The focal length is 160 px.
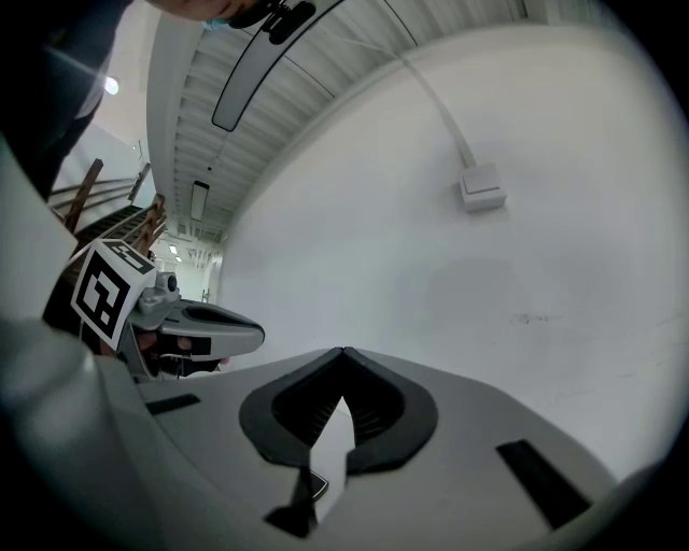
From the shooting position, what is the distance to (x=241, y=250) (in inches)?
57.41

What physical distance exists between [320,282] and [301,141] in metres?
1.135

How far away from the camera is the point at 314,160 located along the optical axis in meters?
0.779

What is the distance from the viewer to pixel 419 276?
34.6cm

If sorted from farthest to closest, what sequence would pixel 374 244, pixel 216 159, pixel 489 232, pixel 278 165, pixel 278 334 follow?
1. pixel 216 159
2. pixel 278 165
3. pixel 278 334
4. pixel 374 244
5. pixel 489 232

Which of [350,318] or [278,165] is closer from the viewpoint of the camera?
[350,318]

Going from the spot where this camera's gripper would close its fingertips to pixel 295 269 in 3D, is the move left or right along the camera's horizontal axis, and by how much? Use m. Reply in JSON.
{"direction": "left", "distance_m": 0.210}

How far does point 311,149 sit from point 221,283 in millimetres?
2218

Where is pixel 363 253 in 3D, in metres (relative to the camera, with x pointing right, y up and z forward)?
(0.051, 0.051, 0.461)

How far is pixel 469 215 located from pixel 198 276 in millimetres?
5085

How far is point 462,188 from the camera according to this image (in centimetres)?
26.6

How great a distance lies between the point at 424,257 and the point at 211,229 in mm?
4356

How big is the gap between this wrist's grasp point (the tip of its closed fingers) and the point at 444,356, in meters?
0.296

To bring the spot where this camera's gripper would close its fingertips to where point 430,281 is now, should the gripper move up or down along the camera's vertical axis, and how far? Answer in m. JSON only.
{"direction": "up", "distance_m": 0.031}

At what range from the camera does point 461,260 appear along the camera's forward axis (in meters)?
0.291

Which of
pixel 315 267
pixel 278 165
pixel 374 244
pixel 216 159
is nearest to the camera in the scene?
pixel 374 244

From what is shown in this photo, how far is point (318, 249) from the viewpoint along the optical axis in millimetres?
608

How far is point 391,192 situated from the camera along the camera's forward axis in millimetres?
427

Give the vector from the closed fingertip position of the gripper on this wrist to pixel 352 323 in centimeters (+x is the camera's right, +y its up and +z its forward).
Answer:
(2.7, -9.4, 33.8)

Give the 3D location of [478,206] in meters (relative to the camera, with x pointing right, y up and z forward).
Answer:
(0.267, 0.131, 0.261)

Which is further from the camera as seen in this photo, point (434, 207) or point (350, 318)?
point (350, 318)

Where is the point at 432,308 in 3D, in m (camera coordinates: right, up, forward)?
(0.183, -0.078, 0.316)

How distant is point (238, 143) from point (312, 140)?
1136mm

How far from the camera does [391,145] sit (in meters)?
0.451

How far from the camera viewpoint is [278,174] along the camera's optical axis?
117.0 centimetres

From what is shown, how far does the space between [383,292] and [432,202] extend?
0.248 metres

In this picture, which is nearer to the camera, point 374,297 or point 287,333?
point 374,297
